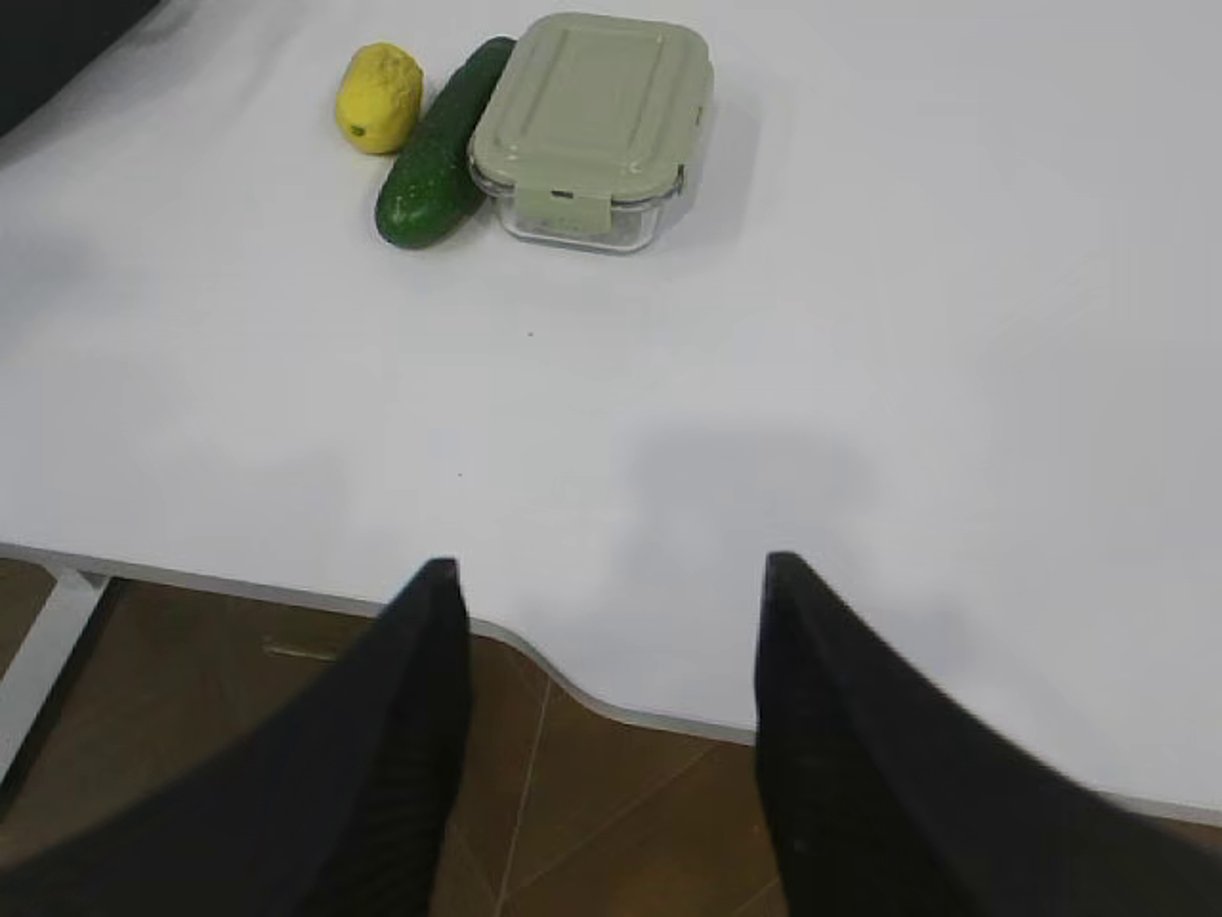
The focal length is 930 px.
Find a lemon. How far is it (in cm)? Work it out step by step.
Position in the image: (380, 94)
Endpoints: (359, 151), (400, 48)
Size in the image = √((400 − 359)² + (151 − 48)²) = 111 px
True size ≈ 6.0 cm
Depth = focal length × true size / size in the image = 930 × 6.0 / 111 = 50.3 cm
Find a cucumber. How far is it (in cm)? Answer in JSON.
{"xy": [438, 169], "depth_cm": 46.9}
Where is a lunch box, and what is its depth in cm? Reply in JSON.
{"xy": [589, 125], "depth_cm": 45.0}
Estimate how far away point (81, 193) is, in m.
0.510
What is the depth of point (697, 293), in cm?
46.6
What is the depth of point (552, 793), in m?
0.999
